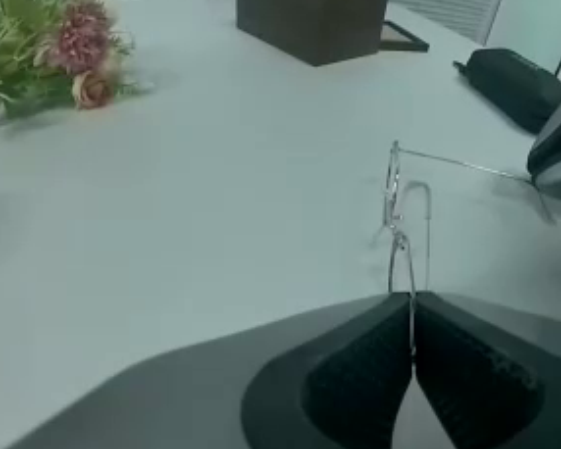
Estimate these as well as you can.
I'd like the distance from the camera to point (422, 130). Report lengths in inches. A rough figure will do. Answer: around 9 inches
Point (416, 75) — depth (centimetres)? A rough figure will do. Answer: around 33 centimetres
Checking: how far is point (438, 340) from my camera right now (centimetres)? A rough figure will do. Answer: around 9 centimetres
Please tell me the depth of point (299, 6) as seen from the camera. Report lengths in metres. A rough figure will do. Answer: around 0.30 metres
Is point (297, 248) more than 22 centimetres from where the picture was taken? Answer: no
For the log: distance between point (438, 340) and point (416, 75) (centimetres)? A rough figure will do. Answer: around 36 centimetres
